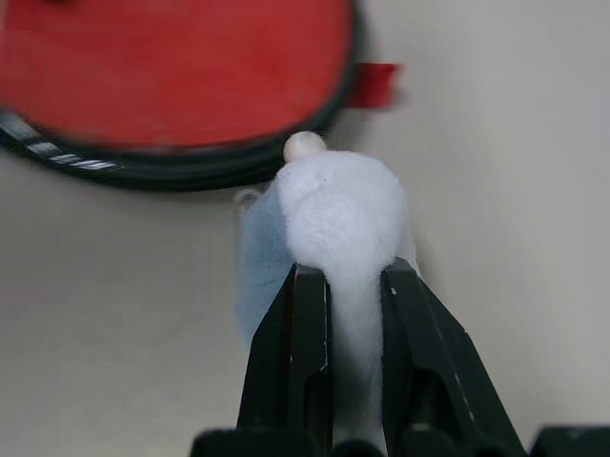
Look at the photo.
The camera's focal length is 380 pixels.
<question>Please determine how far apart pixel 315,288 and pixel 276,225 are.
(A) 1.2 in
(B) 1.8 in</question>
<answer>A</answer>
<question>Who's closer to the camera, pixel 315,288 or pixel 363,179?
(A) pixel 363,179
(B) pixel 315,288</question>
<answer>B</answer>
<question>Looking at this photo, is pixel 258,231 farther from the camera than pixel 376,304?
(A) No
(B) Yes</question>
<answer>B</answer>
